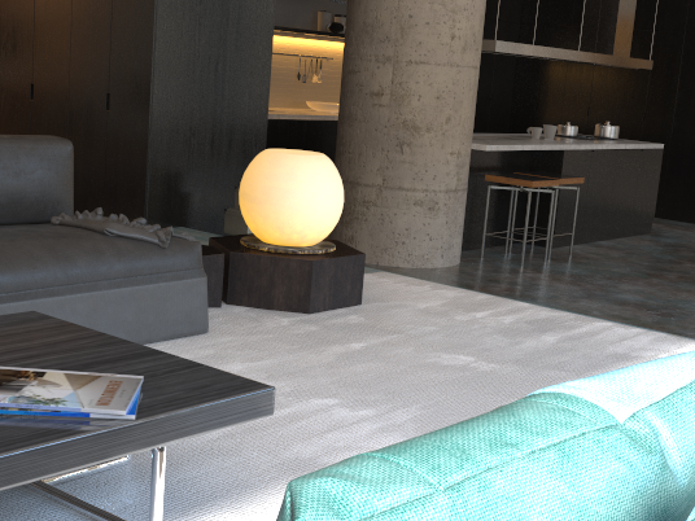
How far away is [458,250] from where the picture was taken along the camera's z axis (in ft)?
30.1

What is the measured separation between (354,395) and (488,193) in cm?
603

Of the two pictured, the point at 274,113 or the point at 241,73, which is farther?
the point at 274,113

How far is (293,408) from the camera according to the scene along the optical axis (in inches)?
138

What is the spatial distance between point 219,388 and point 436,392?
54.2 inches

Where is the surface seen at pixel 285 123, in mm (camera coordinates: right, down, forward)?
(-611, -1359, 11466)

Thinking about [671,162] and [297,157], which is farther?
[671,162]

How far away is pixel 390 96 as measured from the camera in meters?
8.65

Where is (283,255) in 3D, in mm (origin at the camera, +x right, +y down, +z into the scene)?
(-269, -19, 4836)

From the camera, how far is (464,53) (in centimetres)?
872

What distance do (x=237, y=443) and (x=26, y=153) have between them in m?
1.69

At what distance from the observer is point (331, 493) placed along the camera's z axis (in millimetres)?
776

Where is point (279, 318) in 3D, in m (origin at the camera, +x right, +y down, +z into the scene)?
(-0.28, 0.24, 4.70)

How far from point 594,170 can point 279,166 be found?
6.52 m

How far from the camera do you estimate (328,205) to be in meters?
4.93

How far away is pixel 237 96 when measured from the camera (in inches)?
282

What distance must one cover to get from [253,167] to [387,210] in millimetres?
3892

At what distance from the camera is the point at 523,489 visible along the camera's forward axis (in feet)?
2.78

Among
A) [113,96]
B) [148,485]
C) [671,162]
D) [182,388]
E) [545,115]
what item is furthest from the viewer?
[545,115]

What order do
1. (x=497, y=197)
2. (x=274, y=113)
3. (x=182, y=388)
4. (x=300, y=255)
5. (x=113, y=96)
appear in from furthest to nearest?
(x=274, y=113) > (x=497, y=197) > (x=113, y=96) > (x=300, y=255) > (x=182, y=388)

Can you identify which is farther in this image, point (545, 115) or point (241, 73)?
point (545, 115)

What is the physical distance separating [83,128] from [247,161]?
1.02 m

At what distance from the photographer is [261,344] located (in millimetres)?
4266
